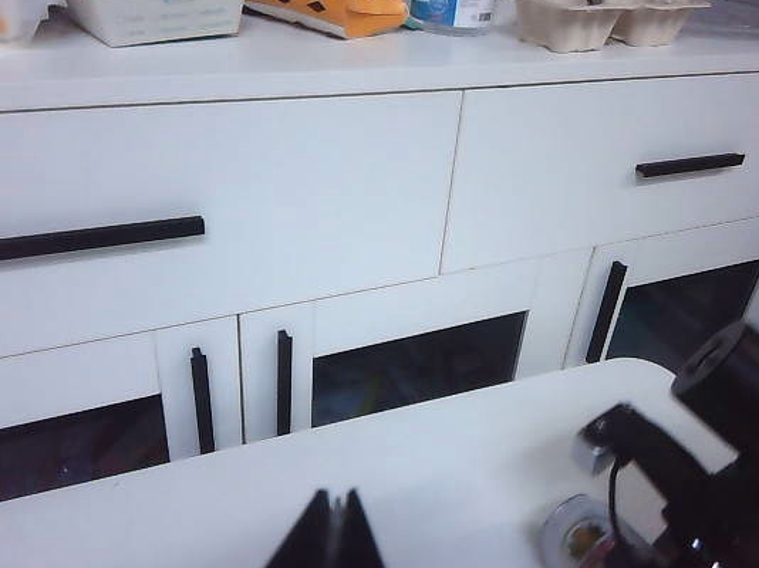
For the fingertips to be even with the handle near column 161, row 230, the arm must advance 36.9 centimetres.
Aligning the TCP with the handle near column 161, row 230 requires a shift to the left.
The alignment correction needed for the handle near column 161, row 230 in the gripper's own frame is 17.3 centimetres to the left and 14.1 centimetres down.
